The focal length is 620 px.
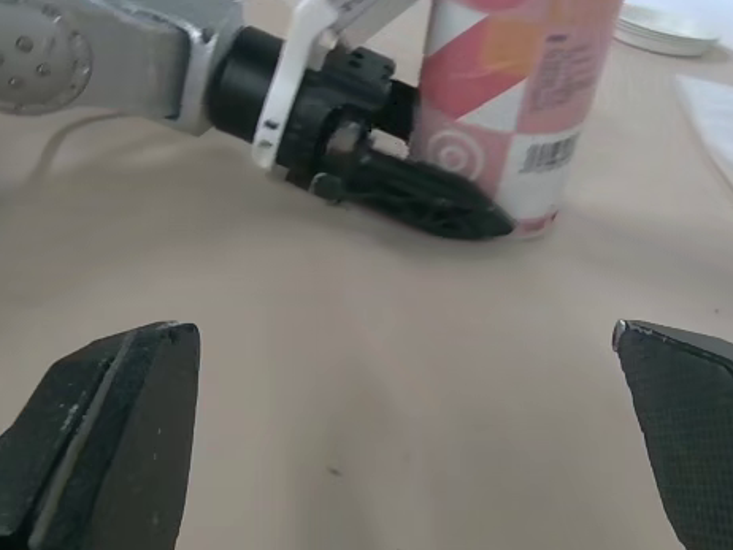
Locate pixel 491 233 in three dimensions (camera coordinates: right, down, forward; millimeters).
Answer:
(53, -18, 267)

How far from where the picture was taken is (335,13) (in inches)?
9.21

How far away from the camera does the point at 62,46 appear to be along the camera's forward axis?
0.779 ft

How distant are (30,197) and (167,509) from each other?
231 mm

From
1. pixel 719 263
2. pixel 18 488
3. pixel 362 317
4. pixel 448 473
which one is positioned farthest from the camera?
pixel 719 263

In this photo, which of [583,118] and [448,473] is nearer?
[448,473]

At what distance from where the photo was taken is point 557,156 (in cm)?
25.7

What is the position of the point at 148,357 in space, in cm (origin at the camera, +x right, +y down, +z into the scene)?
(-2.7, 1.0, 7.5)

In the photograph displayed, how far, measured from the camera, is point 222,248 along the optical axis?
0.806 feet

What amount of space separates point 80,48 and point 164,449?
217 mm

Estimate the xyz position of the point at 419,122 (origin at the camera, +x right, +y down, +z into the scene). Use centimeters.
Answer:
(2.2, -6.3, 26.1)

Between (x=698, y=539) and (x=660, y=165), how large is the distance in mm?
324

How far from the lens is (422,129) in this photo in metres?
0.26

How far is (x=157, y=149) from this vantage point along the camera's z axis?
1.001ft

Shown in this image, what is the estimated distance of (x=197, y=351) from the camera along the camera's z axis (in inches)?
3.86

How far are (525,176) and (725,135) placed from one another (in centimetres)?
23.4

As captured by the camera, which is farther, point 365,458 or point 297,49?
point 297,49

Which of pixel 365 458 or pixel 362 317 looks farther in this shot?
pixel 362 317

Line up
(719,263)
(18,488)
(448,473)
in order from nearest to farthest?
(18,488) → (448,473) → (719,263)

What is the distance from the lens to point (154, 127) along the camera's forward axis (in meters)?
0.33

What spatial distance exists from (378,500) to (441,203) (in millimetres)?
132

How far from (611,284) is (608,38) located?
0.10m

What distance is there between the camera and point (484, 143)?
9.80 inches
